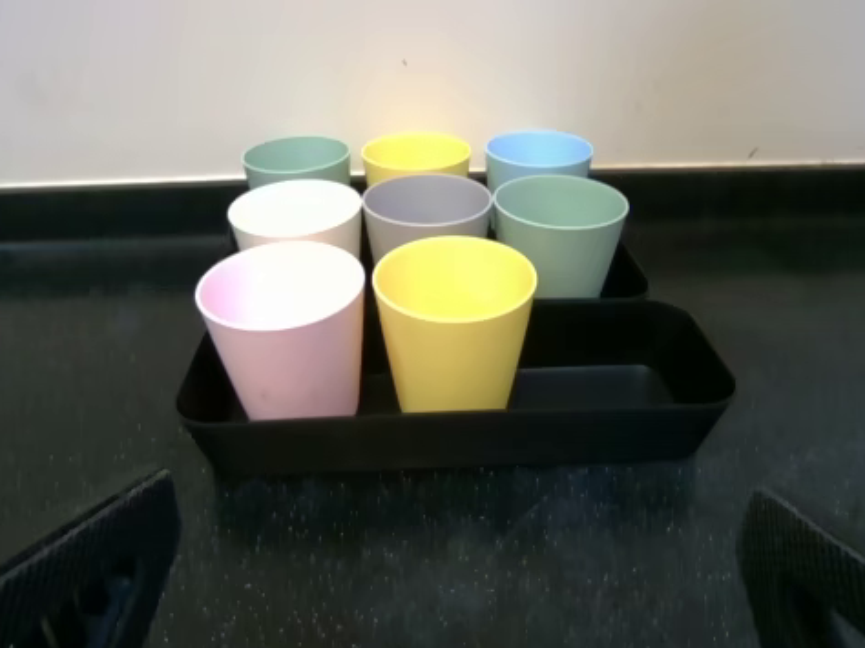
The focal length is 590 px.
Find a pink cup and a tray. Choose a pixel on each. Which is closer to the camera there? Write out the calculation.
Pink cup: at (285, 329), depth ≈ 23.7 cm
Tray: at (619, 435), depth ≈ 27.3 cm
Comparison: 23.7 < 27.3
Answer: pink cup
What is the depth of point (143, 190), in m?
0.472
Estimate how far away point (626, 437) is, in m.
0.273
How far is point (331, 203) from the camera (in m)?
0.357
